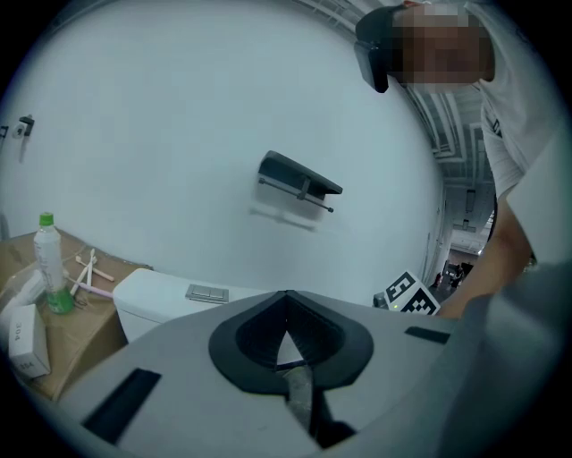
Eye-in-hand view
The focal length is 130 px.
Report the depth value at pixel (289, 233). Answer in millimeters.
It's about 489 millimeters away.
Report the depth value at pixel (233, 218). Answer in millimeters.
It's about 412 millimeters away.
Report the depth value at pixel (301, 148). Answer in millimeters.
It's about 460 millimeters away.
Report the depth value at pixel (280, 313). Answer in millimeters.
It's about 96 millimeters away.
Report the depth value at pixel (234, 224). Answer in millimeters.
It's about 415 millimeters away.
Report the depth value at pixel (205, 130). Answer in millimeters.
It's about 334 millimeters away.
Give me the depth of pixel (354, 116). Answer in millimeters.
Looks like 538 millimeters.
